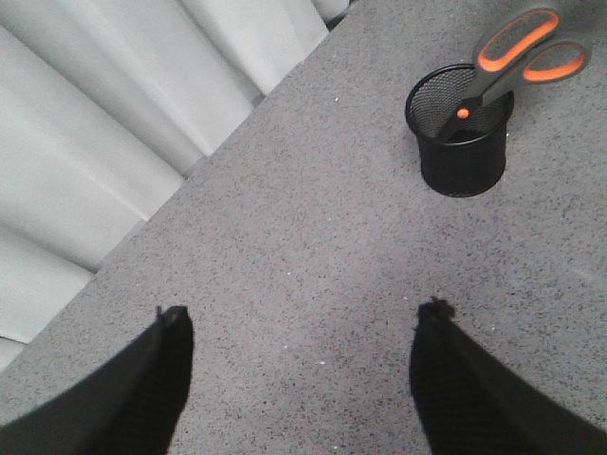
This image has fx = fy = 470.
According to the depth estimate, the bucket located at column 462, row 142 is 38 cm from the camera.
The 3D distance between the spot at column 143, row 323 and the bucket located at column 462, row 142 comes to 37 cm.
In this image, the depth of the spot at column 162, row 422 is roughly 9 cm.
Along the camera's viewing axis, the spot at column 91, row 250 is 56 cm out.
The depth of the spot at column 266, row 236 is 51 cm.
